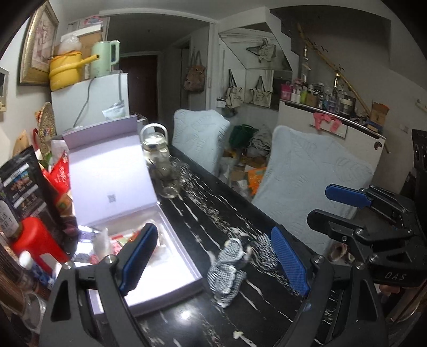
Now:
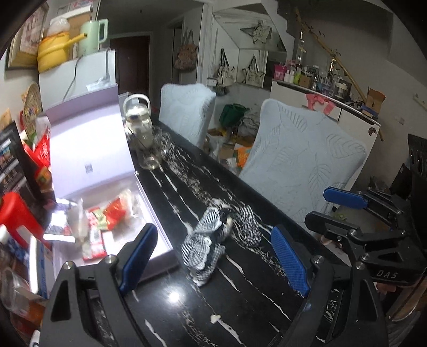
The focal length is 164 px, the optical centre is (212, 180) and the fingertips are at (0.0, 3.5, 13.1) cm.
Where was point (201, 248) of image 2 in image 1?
[226, 275]
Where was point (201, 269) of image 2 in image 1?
[226, 293]
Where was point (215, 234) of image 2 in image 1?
[237, 262]
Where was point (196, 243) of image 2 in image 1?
[222, 271]
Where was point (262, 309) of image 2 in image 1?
[278, 324]
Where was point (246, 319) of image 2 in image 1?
[265, 333]
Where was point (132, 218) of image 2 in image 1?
[158, 248]
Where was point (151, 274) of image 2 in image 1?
[178, 298]
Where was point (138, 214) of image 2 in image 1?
[163, 243]
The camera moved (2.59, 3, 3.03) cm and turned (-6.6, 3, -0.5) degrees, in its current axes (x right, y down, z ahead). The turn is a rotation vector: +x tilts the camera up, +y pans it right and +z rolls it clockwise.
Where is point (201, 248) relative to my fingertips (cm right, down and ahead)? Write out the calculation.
Match in image 1: (226, 275)
Lens distortion: too large to triangulate
Depth ≈ 23.2 cm
Right of the camera ≈ -1.7 cm
Down from the camera ≈ 10.3 cm
From the fingertips = (right, down, depth) - fingertips = (-1.7, 10.3, 23.2) - (0.0, 3.5, 13.1) = (-1.7, 6.8, 10.1) cm
Would the fingertips close on that exact spot? no
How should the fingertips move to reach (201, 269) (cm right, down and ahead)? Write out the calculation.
Match in image 1: (226, 293)
Lens distortion: too large to triangulate
Depth ≈ 21.6 cm
Right of the camera ≈ -1.6 cm
Down from the camera ≈ 13.1 cm
From the fingertips = (right, down, depth) - fingertips = (-1.6, 13.1, 21.6) - (0.0, 3.5, 13.1) = (-1.6, 9.6, 8.5) cm
Would the fingertips close on that exact spot? no
